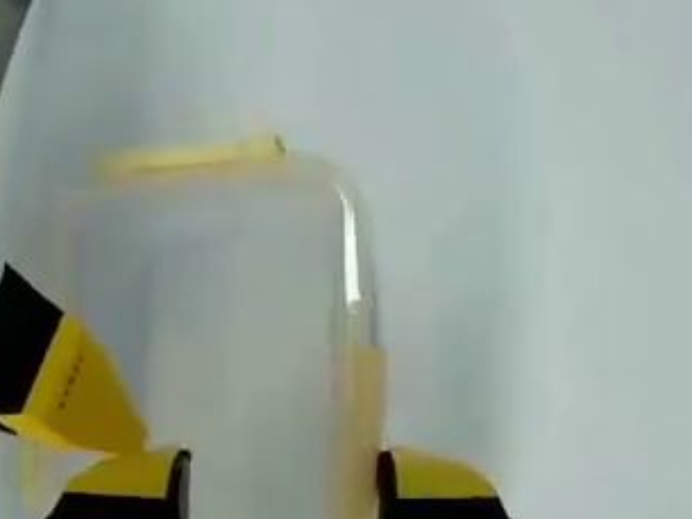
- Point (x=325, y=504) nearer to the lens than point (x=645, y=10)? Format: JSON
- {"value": true}
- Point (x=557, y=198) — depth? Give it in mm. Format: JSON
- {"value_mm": 200}
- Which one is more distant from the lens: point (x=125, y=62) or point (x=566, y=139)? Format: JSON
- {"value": "point (x=125, y=62)"}
